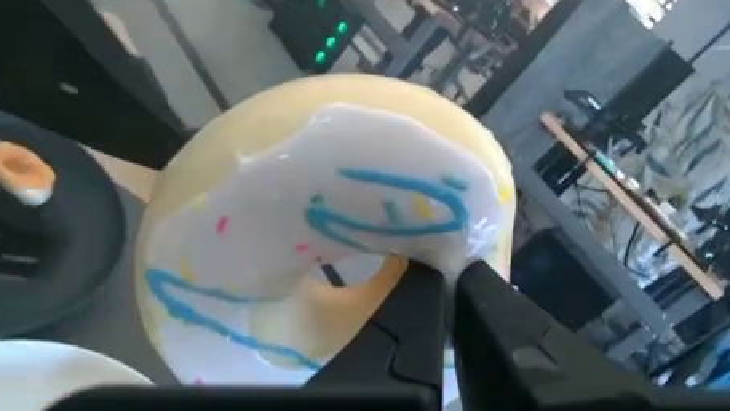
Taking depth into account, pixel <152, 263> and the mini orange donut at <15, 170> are 0.33 meters apart.
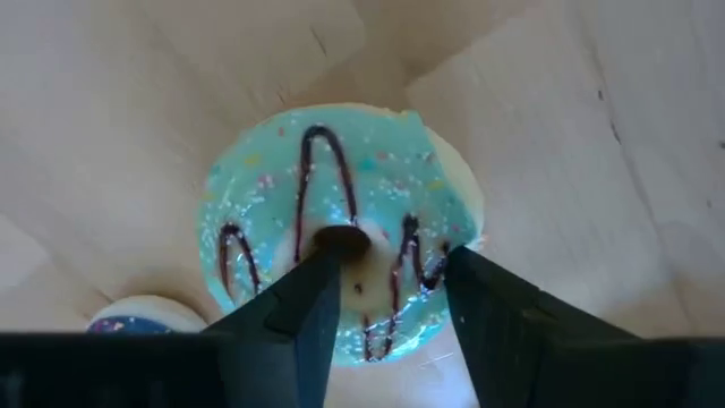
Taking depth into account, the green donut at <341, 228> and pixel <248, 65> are 0.05 meters apart.
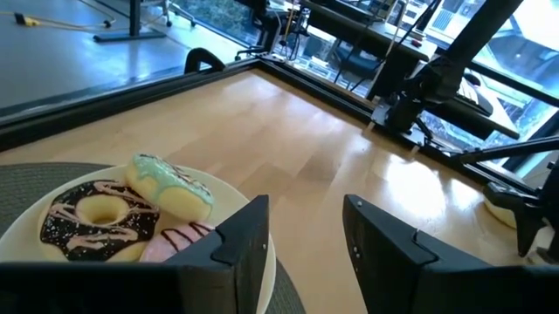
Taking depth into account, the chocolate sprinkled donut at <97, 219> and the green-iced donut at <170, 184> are 0.06 meters apart.
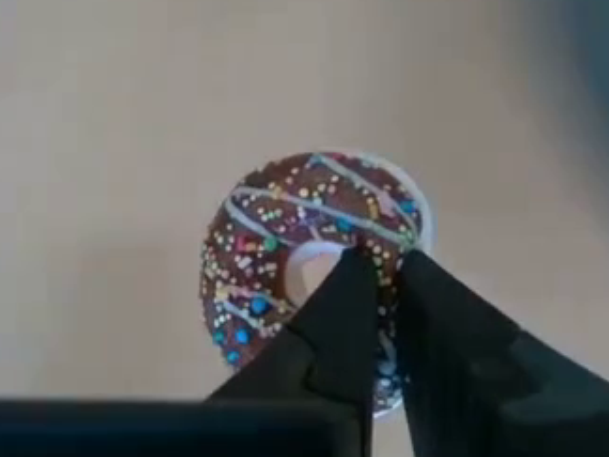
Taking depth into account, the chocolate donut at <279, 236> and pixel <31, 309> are 0.12 meters apart.
